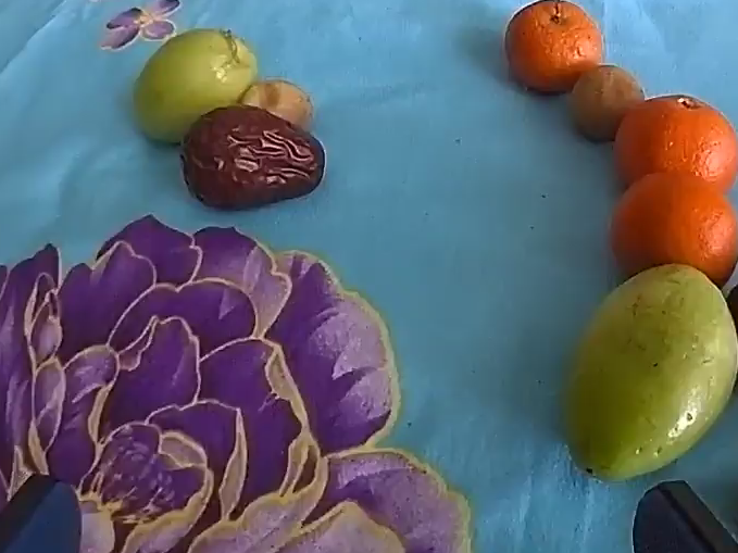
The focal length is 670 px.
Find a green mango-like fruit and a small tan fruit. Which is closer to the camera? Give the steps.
Green mango-like fruit: pixel (651, 371), depth ≈ 12.9 cm
Small tan fruit: pixel (278, 102), depth ≈ 22.0 cm
Depths: 12.9 < 22.0
Answer: green mango-like fruit
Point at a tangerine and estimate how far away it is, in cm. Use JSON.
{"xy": [553, 45], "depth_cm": 21.2}
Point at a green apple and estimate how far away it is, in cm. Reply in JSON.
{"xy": [195, 86], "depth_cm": 21.9}
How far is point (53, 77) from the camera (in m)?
0.278
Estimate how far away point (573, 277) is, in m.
0.178
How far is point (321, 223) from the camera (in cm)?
20.4
